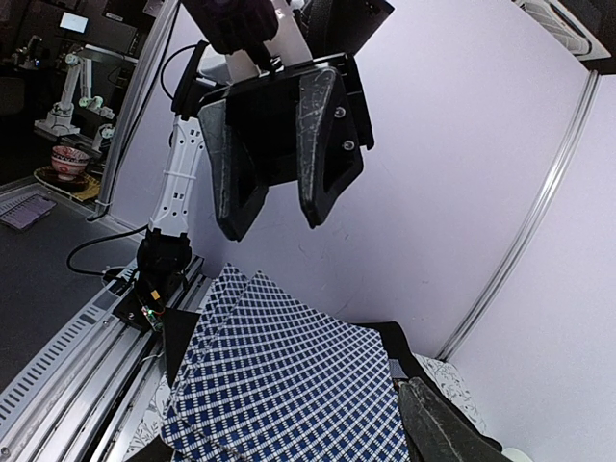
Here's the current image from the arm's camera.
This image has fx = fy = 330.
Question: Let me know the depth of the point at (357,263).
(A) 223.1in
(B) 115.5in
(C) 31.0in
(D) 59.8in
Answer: C

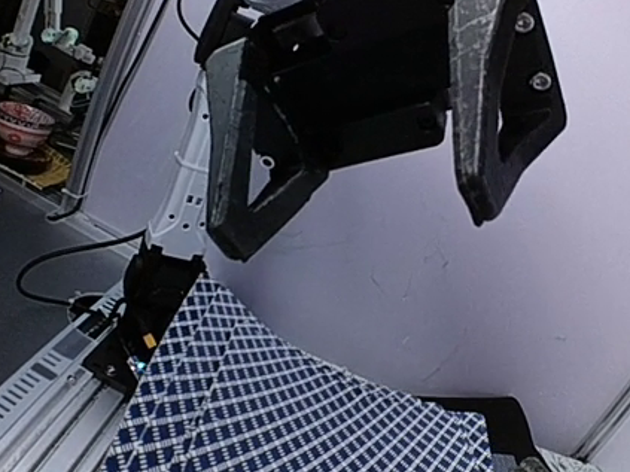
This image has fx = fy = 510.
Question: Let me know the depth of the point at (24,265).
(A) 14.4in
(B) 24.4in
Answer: B

